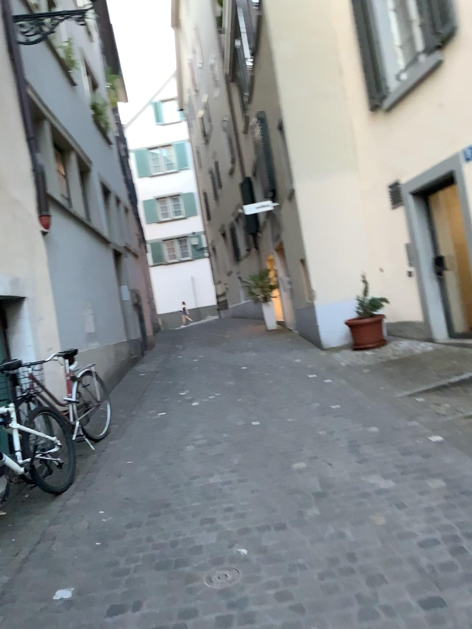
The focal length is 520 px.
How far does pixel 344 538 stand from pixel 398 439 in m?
1.38

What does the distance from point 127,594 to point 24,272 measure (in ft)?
10.3

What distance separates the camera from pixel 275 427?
457 centimetres

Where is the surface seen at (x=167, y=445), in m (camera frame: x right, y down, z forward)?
(-0.59, 1.20, 4.59)

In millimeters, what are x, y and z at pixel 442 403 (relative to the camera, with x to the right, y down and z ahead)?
(1777, 816, 4480)

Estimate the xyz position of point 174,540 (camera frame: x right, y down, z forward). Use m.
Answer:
(-0.33, 1.26, 2.83)

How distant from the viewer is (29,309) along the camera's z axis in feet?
15.5

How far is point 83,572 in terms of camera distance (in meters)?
2.64

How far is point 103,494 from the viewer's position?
365 centimetres

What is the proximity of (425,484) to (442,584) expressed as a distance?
0.95 meters

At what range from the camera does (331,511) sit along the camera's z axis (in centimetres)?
288

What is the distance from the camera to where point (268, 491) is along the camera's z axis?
129 inches

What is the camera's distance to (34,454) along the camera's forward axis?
3.62 m

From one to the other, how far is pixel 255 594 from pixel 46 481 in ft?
6.84

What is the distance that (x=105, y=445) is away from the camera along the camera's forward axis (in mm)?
4891

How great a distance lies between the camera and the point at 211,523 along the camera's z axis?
2961 mm
